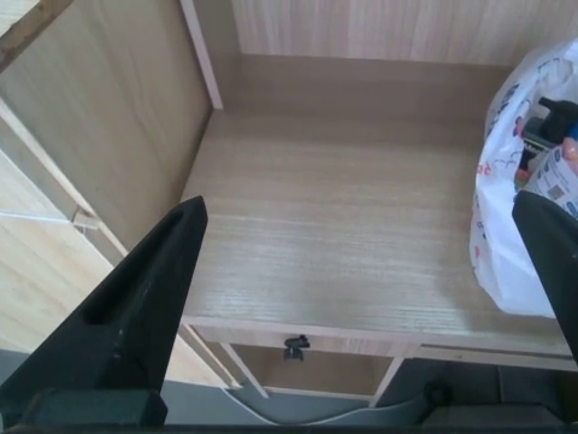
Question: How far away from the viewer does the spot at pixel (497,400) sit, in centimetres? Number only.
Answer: 98.7

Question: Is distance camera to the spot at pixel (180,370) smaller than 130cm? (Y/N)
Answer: Y

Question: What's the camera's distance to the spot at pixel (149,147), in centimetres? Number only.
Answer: 48.6

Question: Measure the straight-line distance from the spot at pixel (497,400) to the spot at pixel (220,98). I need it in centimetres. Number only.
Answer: 98.8

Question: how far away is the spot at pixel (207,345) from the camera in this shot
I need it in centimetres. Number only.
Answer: 76.8

